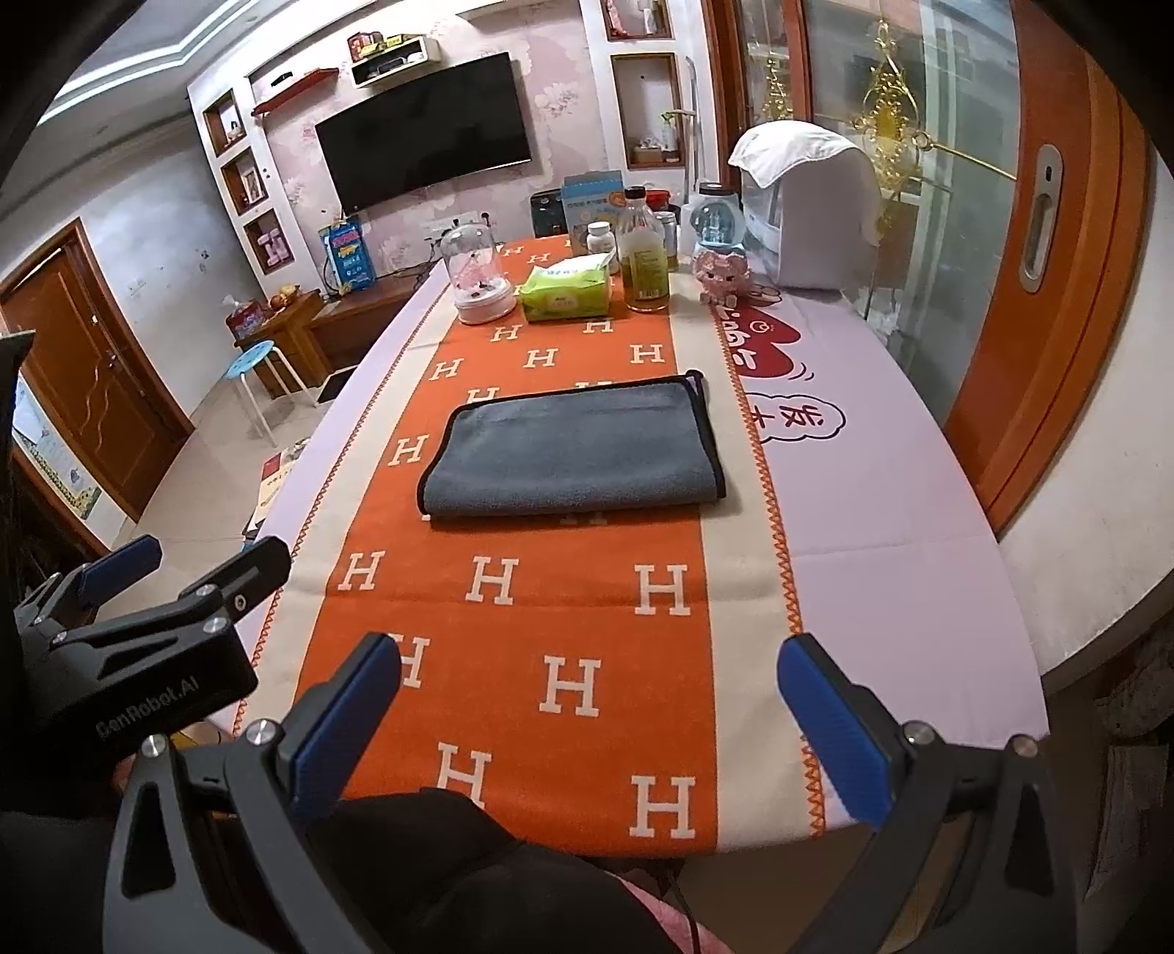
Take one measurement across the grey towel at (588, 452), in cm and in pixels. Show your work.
Physical size ≈ 30.6 cm
Endpoints: (422, 476), (712, 435)
Size in pixels = √((712 − 422)² + (476 − 435)²) = 293 px
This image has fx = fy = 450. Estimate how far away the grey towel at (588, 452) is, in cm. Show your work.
Distance = focal length × physical size ÷ size in pixels = 450 × 30.6 ÷ 293 = 47.0 cm
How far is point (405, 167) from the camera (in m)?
1.715
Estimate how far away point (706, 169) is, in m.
1.500
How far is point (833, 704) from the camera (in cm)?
8.2
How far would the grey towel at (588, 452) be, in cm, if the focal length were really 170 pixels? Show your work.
Distance = focal length × physical size ÷ size in pixels = 170 × 30.6 ÷ 293 = 17.8 cm
